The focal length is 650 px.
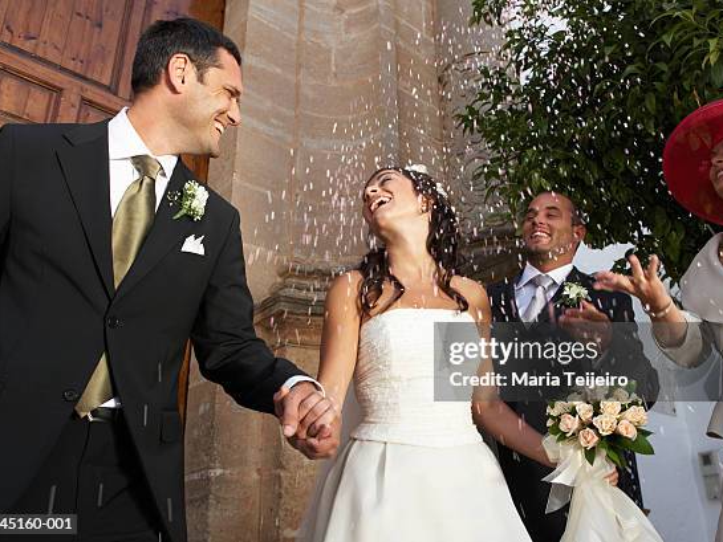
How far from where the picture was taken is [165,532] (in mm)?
1584

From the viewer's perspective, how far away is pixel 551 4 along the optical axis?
4.13m

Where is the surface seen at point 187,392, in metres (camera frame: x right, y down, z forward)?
(-1.10, 0.77, 4.11)

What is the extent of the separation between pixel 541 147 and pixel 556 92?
433mm

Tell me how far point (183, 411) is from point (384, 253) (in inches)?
79.2

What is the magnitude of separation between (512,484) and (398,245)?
1.12m

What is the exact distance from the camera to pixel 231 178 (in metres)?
4.41

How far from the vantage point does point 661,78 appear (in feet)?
10.3

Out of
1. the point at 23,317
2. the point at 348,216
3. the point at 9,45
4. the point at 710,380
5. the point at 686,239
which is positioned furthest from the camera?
the point at 348,216

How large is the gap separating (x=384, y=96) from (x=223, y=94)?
2.93 m

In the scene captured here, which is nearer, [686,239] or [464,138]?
[686,239]

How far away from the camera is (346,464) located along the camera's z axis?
229 centimetres

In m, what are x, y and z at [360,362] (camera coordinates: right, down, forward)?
(-0.01, 0.35, 2.49)

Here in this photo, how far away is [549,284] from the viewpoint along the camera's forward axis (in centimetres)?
300

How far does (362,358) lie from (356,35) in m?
3.56

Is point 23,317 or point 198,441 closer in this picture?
point 23,317

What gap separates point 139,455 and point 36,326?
0.40 m

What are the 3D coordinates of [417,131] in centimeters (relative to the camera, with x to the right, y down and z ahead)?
(44, -111, 517)

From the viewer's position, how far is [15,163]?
5.56ft

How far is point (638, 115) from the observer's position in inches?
122

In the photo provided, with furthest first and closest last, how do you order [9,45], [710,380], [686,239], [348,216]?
1. [348,216]
2. [9,45]
3. [686,239]
4. [710,380]

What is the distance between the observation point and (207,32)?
7.33 feet

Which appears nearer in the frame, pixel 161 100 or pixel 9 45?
pixel 161 100
